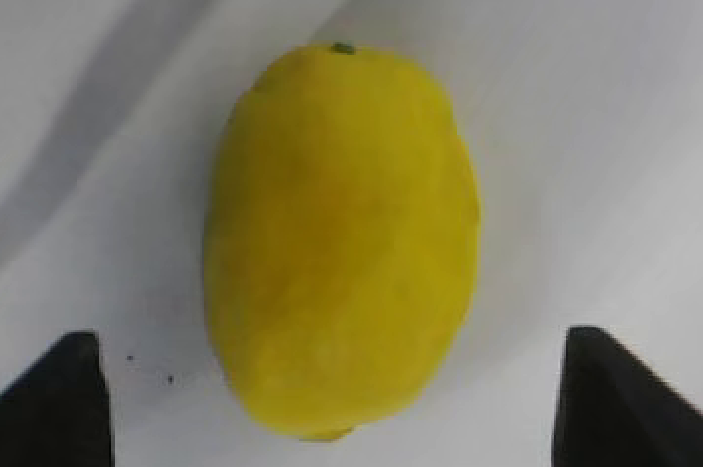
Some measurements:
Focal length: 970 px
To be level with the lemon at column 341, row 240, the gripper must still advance 0.045 m.
